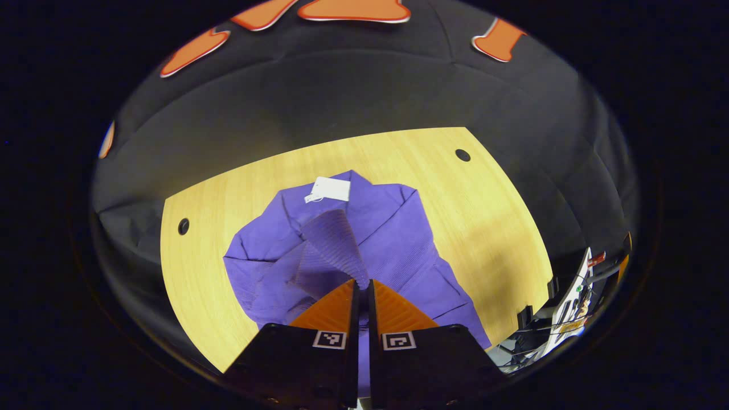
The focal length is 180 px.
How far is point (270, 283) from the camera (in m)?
0.266
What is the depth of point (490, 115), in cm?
45.2
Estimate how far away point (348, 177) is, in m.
0.437
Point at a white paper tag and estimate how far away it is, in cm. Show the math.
Position in the image: (328, 189)
Edge pixels: (311, 189), (350, 188)
Size in pixels = sqrt((350 - 311)^2 + (189 - 188)^2) = 39 px
Actual size ≈ 9.1 cm
Distance = focal length * actual size / size in pixels = 180 * 9.1 / 39 = 42.0 cm
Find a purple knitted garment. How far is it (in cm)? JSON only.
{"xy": [393, 239], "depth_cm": 36.7}
